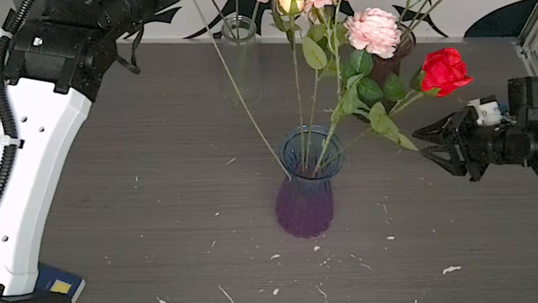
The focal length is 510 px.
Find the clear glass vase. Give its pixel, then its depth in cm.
(241, 56), 104.7 cm
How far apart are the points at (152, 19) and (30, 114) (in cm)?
81.2
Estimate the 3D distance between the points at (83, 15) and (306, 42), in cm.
35.6
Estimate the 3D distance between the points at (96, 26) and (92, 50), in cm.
4.3
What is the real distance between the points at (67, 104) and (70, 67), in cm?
3.3
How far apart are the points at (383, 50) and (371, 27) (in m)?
0.04
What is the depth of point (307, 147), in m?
0.82
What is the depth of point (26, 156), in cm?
43.8
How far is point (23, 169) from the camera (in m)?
0.43
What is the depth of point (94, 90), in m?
0.51
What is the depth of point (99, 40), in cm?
48.7
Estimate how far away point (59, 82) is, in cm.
45.6
